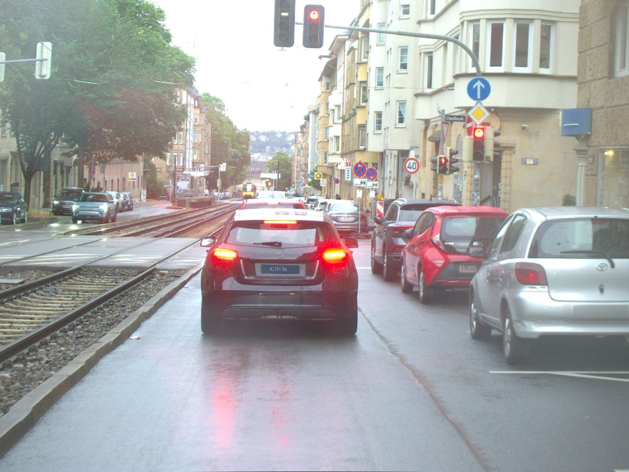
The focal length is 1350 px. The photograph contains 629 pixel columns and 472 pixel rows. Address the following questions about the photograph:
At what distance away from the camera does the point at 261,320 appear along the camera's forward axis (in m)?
14.5

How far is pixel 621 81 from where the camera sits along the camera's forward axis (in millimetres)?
27153

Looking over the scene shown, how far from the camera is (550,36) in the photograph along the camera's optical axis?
44.6 metres

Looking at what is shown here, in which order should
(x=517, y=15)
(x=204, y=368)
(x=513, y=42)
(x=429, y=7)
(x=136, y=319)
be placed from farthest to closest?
1. (x=429, y=7)
2. (x=513, y=42)
3. (x=517, y=15)
4. (x=136, y=319)
5. (x=204, y=368)

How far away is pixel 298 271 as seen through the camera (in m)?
14.6

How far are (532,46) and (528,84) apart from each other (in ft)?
18.5

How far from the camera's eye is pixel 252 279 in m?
14.5

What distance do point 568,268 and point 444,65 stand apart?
154ft

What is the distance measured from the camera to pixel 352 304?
48.1 feet

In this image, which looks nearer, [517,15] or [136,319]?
[136,319]

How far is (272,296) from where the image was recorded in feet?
47.6

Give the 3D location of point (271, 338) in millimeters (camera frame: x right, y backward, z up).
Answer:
(-472, -14567, -1104)

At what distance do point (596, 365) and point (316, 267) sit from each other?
340 centimetres

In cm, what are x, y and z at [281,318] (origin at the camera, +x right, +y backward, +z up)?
(-36, -1469, -89)

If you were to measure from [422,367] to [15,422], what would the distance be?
489 cm

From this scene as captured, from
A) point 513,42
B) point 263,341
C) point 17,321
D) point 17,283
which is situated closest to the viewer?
point 263,341

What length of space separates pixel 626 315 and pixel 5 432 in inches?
249

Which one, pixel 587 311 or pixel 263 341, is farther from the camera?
pixel 263 341

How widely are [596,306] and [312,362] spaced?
263cm

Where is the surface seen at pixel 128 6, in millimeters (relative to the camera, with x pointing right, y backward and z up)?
(-9980, -72239, 12220)

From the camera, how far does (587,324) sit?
40.4 feet

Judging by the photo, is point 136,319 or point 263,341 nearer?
point 263,341

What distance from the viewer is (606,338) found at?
12.5m
